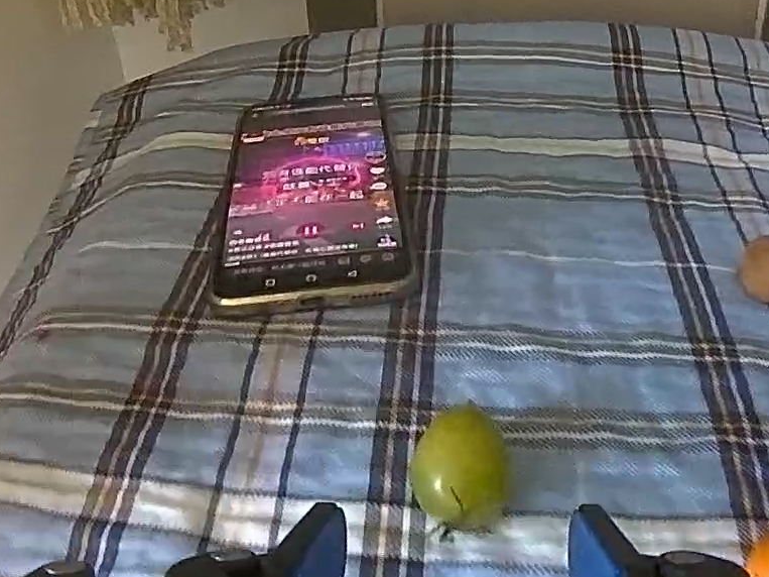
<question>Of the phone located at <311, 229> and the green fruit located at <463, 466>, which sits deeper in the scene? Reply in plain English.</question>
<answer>Looks like the phone.</answer>
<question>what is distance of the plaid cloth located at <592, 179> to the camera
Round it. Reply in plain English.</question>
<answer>33 cm.</answer>
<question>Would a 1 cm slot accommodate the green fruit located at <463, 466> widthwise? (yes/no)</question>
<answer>no</answer>
